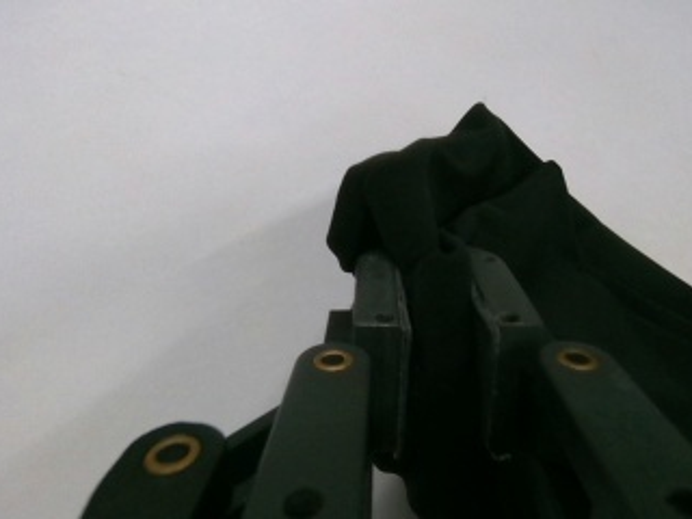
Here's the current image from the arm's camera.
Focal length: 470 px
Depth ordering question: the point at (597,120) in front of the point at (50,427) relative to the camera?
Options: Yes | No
No
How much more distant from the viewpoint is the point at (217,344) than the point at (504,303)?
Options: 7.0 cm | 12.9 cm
7.0 cm
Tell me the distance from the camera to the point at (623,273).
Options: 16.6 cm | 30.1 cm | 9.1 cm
16.6 cm
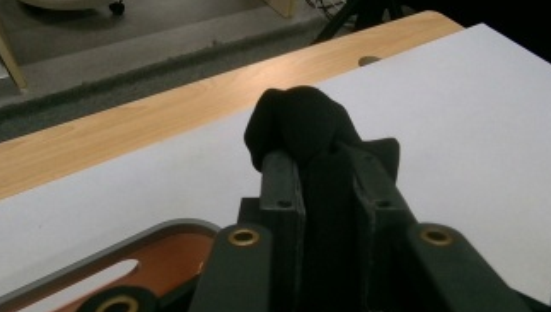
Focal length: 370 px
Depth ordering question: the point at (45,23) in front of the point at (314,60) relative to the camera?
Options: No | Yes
No
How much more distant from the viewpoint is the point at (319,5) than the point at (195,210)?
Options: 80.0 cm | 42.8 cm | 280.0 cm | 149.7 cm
149.7 cm
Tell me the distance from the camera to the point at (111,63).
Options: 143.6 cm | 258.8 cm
143.6 cm
